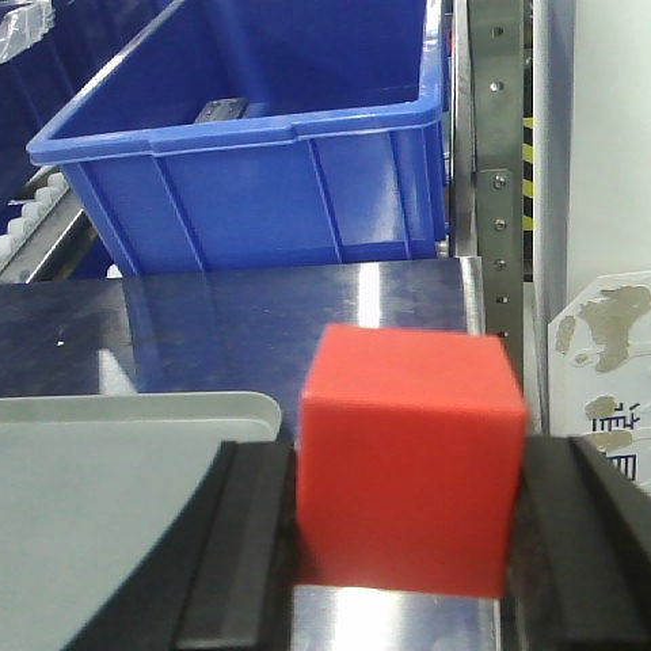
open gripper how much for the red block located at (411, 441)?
3.3 cm.
